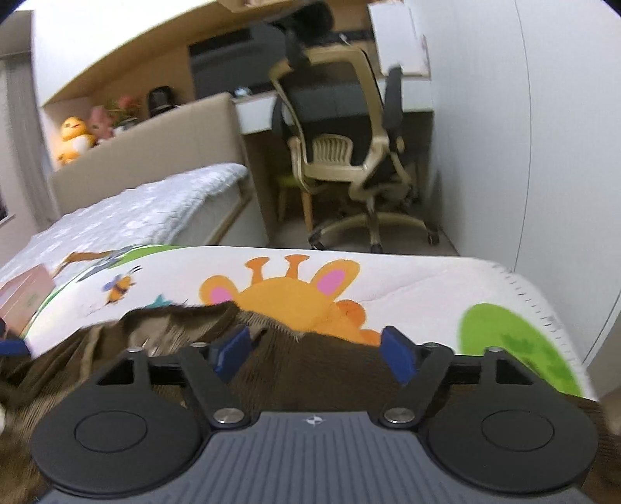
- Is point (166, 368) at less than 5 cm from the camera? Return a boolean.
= false
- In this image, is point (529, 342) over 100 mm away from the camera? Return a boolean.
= true
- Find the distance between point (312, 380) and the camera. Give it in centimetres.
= 19.1
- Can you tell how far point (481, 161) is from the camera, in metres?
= 0.851
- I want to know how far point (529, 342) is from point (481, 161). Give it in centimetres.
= 87.3
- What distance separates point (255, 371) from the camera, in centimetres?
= 19.8
